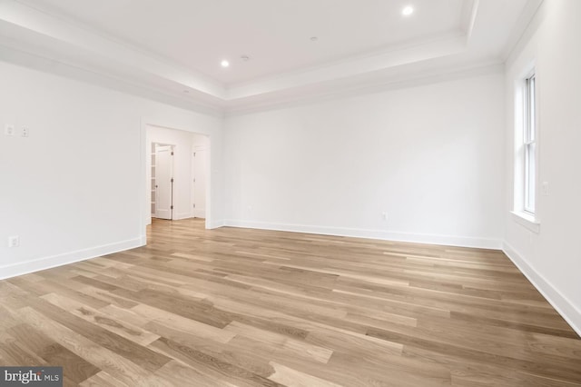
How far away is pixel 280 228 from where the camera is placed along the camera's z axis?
605 cm

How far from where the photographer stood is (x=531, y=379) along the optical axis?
1.45 meters

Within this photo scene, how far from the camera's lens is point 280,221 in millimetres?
6066

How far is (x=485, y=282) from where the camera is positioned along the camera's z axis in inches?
112

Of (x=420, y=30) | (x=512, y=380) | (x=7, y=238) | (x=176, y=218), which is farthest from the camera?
(x=176, y=218)

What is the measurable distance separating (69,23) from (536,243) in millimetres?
5886

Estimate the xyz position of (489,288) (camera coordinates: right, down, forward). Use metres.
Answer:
(1.99, 0.95, 2.71)

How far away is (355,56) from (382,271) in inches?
134

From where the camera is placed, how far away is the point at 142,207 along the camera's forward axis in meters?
4.70

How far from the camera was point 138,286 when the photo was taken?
2.79 m

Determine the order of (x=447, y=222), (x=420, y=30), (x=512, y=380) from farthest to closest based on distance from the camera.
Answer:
(x=447, y=222)
(x=420, y=30)
(x=512, y=380)

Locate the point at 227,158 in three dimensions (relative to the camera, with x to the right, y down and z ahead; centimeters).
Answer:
(-155, -86, 668)

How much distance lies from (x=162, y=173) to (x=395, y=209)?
22.3ft

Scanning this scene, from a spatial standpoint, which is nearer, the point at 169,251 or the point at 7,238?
the point at 7,238

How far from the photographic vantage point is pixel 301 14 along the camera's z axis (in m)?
3.33

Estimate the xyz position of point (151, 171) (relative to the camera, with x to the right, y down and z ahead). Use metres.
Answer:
(-4.36, -0.70, 8.48)

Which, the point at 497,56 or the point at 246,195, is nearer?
the point at 497,56

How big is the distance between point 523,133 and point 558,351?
2971 mm

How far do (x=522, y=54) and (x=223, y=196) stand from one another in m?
5.92

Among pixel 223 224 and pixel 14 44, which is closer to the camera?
pixel 14 44

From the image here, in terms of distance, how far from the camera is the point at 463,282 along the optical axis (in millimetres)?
2852

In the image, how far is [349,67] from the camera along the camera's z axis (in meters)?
4.56

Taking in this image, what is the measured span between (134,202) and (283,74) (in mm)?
3515
